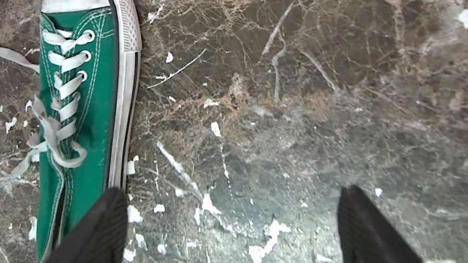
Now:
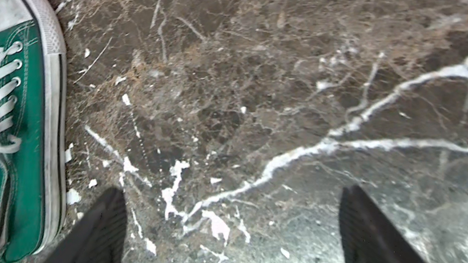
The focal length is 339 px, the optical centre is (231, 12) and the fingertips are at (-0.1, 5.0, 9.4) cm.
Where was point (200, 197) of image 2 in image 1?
out of view
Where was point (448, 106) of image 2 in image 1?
out of view
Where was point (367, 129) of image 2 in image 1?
out of view
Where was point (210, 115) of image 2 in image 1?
[329, 183]
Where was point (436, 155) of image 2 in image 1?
out of view
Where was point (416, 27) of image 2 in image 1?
out of view
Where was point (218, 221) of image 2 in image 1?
out of view
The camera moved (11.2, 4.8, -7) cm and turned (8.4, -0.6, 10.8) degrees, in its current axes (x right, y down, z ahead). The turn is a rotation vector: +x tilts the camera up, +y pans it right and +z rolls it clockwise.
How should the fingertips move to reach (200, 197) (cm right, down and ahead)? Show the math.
Same point in image 1: out of view, so can't triangulate
Depth by eye ≈ 28.4 cm
Right of the camera ≈ -2.5 cm
Down from the camera ≈ 14.5 cm
Offset = (right, down, depth) - fingertips = (-2.5, 14.5, 28.4) - (-0.1, 5.0, 9.4) = (-2.4, 9.5, 19.0) cm
Between the fingers? no
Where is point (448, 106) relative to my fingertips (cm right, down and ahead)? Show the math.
Same point in image 1: out of view, so can't triangulate
Depth by eye ≈ 21.9 cm
Right of the camera ≈ 14.1 cm
Down from the camera ≈ 5.7 cm
Offset = (right, down, depth) - fingertips = (14.1, 5.7, 21.9) - (-0.1, 5.0, 9.4) = (14.2, 0.7, 12.5) cm
Between the fingers? no
